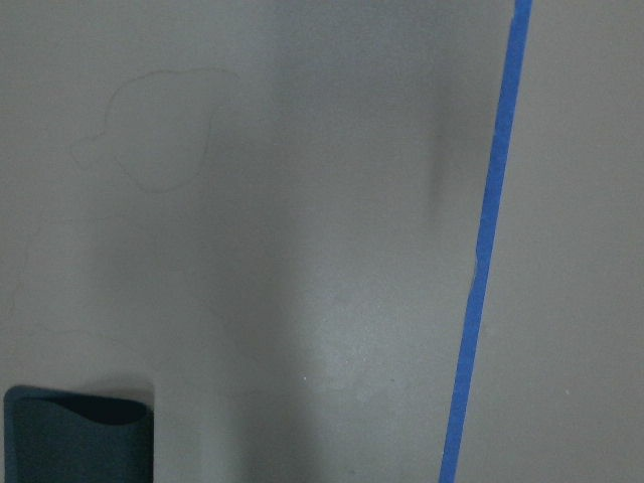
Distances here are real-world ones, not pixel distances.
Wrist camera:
Distance between point <382, 122> and point <343, 46> please -> Roughly 47mm.
From this vantage point, how far off is point <285, 115>? -> Roughly 264mm.
Work out how far point <58, 201> is from point <335, 381>. -> Roughly 199mm.
Compute the depth of point <382, 122> in camera coordinates. -> Roughly 264mm.
What's the distance to point <122, 321> from the camera position? -> Roughly 286mm.
Estimate the true distance between point <399, 180> and point <122, 321>. -> Roughly 189mm.
